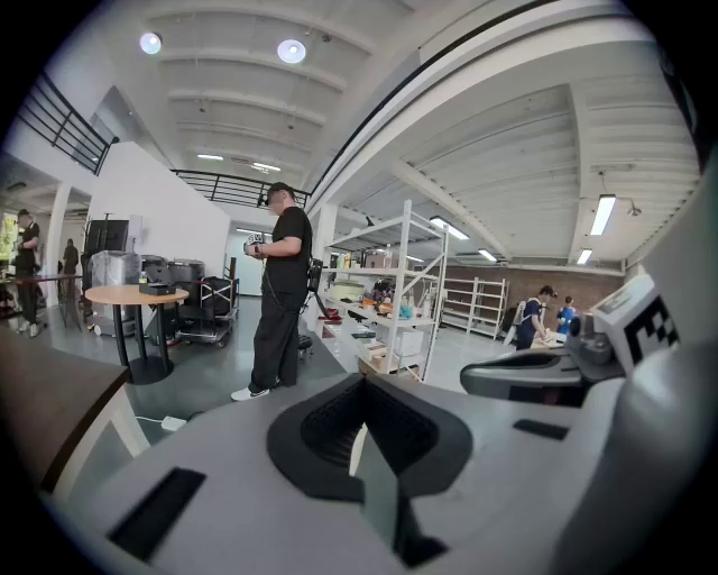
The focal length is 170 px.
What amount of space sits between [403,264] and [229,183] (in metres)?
5.624

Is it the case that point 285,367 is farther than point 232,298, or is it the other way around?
point 232,298

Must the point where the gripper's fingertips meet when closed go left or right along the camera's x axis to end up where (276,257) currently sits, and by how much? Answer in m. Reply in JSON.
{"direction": "left", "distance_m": 0.611}

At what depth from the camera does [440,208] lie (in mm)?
2813

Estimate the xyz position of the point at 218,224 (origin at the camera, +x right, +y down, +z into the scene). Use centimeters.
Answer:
(-276.1, -125.1, 255.1)

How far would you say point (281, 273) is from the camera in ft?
3.583

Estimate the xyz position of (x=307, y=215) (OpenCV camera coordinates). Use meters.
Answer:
(-1.371, -1.865, 3.947)

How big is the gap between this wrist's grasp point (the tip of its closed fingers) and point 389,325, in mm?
1228

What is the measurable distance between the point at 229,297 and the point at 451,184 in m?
3.773

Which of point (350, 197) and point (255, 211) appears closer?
point (350, 197)

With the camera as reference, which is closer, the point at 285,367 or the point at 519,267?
the point at 285,367

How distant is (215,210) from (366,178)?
288.8 centimetres

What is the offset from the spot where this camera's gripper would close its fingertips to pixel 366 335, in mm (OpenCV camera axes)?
(37, 527, 1991)

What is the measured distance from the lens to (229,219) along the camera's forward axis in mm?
2727

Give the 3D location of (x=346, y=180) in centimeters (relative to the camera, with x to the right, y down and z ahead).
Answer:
(-21.9, -144.2, 201.1)

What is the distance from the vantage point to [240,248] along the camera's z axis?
15.374 feet

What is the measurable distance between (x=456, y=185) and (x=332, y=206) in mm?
2021

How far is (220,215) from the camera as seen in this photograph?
8.373ft

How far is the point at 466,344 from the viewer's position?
390.3 cm

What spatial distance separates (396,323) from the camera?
4.122ft

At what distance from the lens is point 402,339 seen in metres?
1.557

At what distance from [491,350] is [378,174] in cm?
450.2

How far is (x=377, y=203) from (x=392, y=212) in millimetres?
475

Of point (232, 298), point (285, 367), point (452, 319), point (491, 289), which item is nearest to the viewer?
point (285, 367)

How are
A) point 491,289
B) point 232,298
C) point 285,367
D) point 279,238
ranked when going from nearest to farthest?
point 279,238 → point 285,367 → point 232,298 → point 491,289

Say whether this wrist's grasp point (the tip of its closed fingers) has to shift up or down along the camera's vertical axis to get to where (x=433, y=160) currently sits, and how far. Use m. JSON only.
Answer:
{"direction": "up", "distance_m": 1.610}

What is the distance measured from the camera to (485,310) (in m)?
4.922
